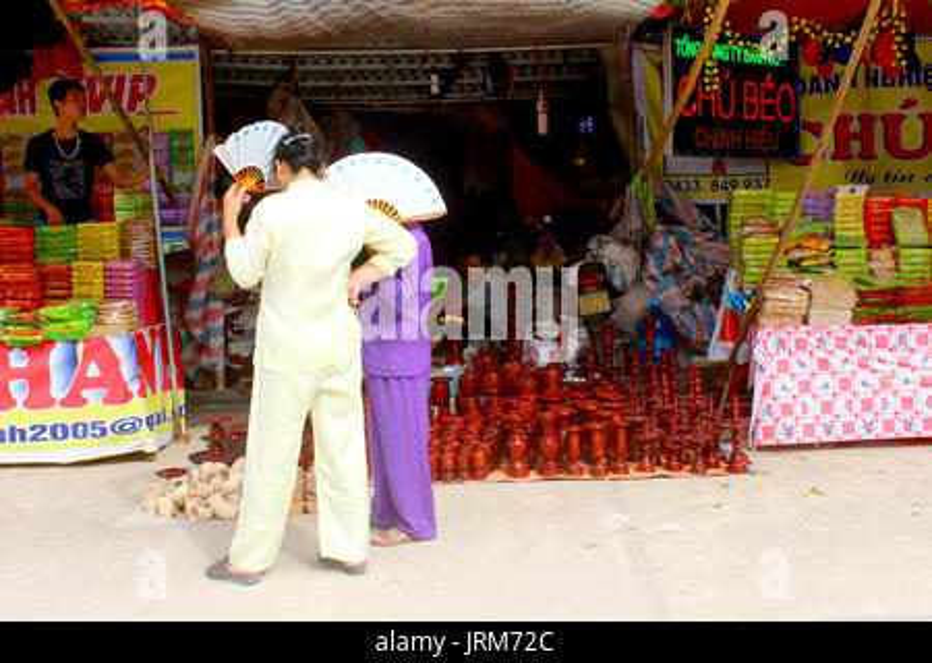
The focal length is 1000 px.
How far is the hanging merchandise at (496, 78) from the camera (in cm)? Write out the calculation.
Edge pixels: (500, 52), (493, 98)
Real size ≈ 35.0 cm
Apparent size = √((500 - 493)² + (98 - 52)²) = 47 px
Depth = focal length · real size / apparent size = 1000 · 35.0 / 47 = 744.7 cm
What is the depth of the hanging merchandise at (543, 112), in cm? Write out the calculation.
Edge pixels: (541, 88), (543, 136)
Real size ≈ 35.5 cm
Apparent size = √((543 - 541)² + (136 - 88)²) = 48 px
Depth = focal length · real size / apparent size = 1000 · 35.5 / 48 = 739.6 cm
